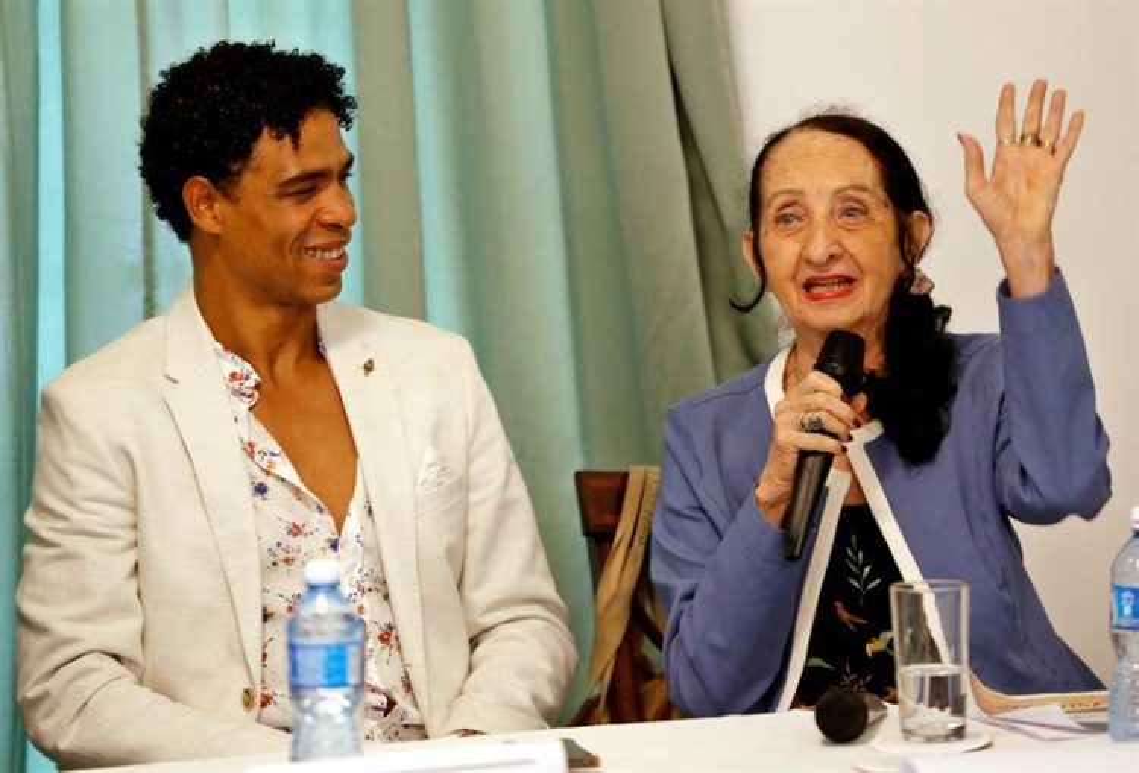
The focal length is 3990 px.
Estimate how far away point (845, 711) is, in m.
3.865
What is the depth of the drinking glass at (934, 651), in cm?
382.7
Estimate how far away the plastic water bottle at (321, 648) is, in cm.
364.1
